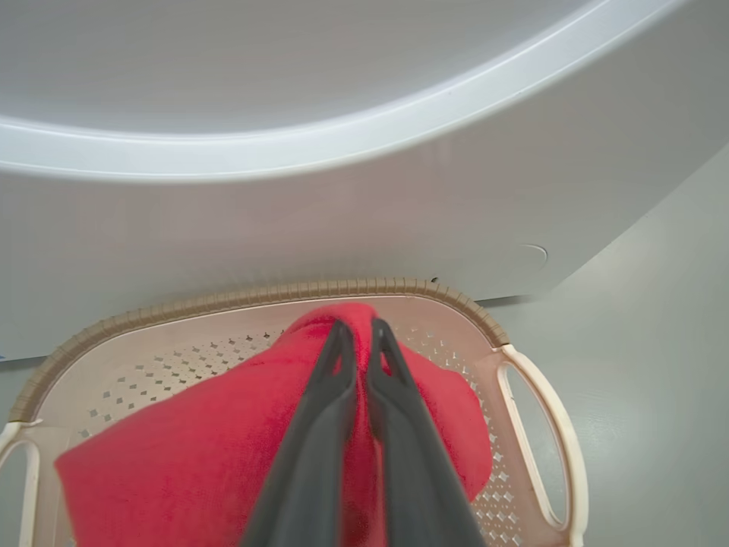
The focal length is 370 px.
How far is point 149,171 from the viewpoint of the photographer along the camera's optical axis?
152mm

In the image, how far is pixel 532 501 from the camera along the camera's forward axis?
0.18m

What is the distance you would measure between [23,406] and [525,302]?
0.39 meters

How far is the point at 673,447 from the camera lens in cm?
32.7

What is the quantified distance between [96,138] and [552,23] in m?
0.18

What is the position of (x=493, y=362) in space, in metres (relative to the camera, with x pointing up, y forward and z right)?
(-0.049, 0.202, 0.071)

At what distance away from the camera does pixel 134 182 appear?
155 mm

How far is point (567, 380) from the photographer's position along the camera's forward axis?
344 mm

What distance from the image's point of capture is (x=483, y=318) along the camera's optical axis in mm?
203

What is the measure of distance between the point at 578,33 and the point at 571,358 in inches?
12.03

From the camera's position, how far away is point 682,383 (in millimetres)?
359

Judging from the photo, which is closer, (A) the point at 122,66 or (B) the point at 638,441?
(A) the point at 122,66

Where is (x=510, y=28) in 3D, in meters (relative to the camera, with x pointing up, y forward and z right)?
(0.090, 0.131, 0.054)

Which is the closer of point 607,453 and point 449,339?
point 449,339

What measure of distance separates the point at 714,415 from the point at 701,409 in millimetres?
15

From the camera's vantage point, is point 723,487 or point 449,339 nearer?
point 449,339

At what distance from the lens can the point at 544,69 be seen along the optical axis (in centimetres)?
14.5
